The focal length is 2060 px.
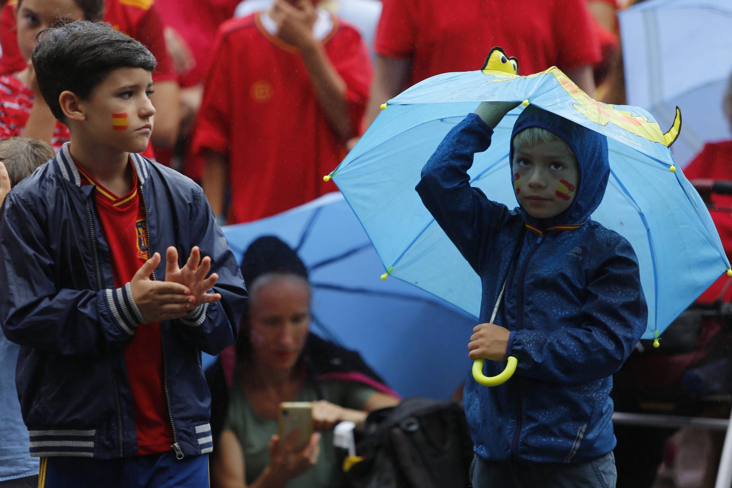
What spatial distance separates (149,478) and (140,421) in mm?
136

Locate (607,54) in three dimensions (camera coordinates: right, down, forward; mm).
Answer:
(1265, -991, 10774)

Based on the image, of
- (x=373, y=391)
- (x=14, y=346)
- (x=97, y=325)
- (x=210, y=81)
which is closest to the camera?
(x=97, y=325)

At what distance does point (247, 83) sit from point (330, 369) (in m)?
1.82

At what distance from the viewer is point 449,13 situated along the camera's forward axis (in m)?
8.38

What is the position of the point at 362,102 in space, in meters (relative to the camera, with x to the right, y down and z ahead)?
(-0.02, -0.65, 9.42)

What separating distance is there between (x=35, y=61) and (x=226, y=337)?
84cm

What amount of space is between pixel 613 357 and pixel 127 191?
4.15 ft

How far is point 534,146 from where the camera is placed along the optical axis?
16.6 feet

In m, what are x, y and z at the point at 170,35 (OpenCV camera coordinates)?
(-1.02, -1.09, 10.73)

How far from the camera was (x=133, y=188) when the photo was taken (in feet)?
16.8

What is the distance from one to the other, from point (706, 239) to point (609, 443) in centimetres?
69

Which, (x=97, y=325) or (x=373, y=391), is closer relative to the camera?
(x=97, y=325)

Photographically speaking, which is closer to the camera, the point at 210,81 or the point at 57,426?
the point at 57,426

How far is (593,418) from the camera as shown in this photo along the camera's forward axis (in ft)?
16.5

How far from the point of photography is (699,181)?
26.5 ft

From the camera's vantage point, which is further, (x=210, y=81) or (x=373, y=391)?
(x=210, y=81)

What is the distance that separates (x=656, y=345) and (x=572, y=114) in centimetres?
126

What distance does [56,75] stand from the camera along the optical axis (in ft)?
16.6

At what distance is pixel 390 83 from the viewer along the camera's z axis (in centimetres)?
870

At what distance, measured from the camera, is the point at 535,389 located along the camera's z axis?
5.02 meters

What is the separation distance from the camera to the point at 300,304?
27.0 feet

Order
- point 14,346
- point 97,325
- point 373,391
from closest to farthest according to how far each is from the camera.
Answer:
1. point 97,325
2. point 14,346
3. point 373,391
